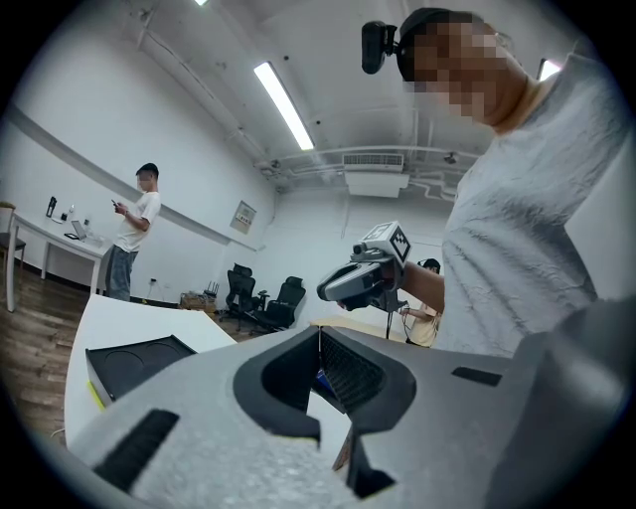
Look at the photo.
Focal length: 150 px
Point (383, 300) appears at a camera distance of 23 centimetres.
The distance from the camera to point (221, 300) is 237 centimetres.
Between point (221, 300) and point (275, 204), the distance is 224 centimetres.
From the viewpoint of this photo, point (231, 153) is 197 centimetres away.
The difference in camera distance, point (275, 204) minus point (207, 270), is 101 centimetres.
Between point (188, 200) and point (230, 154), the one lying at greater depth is point (230, 154).
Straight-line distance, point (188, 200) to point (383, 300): 248 centimetres.
